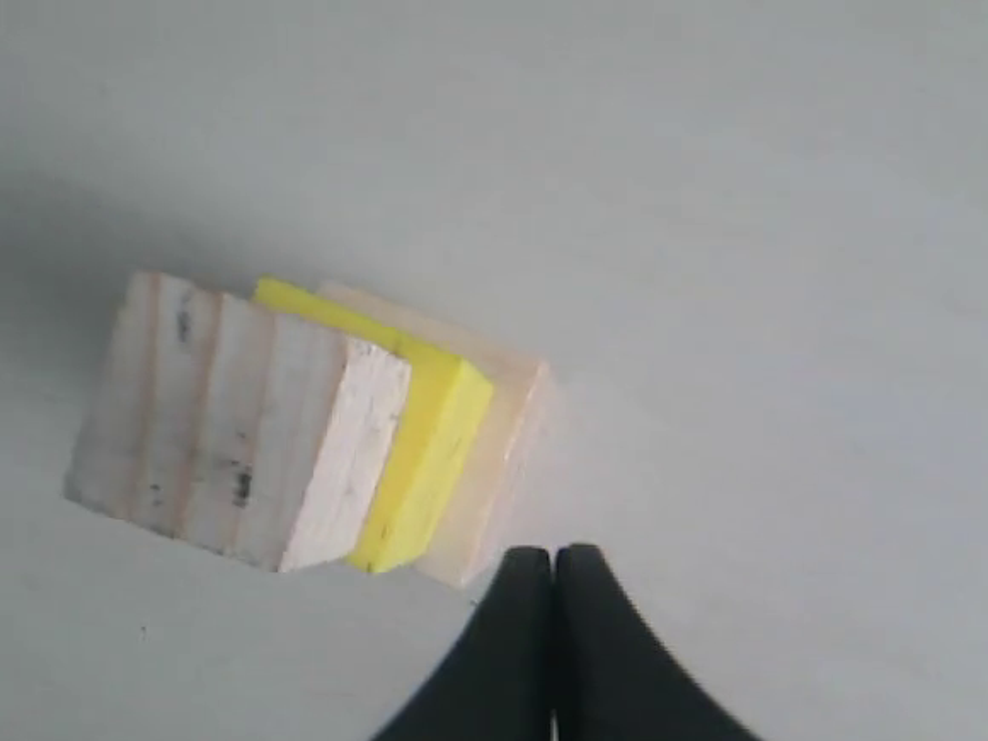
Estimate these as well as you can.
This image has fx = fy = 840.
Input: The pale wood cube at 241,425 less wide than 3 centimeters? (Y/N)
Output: N
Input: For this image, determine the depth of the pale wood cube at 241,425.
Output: about 0.168 meters
